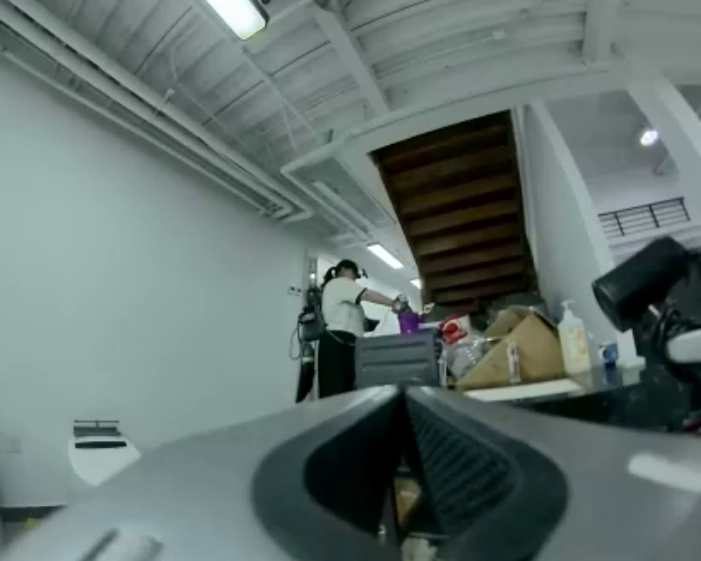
Can you tell how far the spot at pixel (382,103) is from the camera in feet? No need to be exact. Digits only.
5
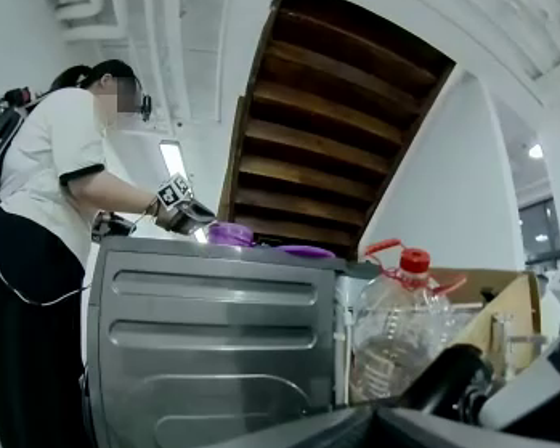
Can you tell how far the spot at pixel (424,207) is from the camera in feet? No need to be exact. Digits only.
5
